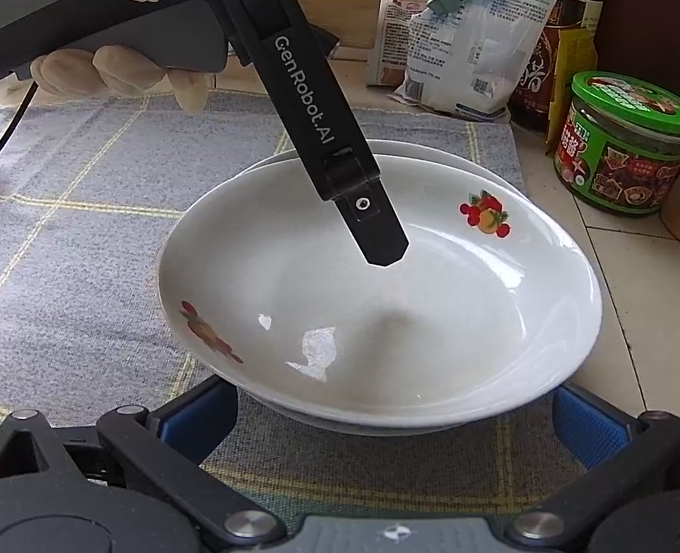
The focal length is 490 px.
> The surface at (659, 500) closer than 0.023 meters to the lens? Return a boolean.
False
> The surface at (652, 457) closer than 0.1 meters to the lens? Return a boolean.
True
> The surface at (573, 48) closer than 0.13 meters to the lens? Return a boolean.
False
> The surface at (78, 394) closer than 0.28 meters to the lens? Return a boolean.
True
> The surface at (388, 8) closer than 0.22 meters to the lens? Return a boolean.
False
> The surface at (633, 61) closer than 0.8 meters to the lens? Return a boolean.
True
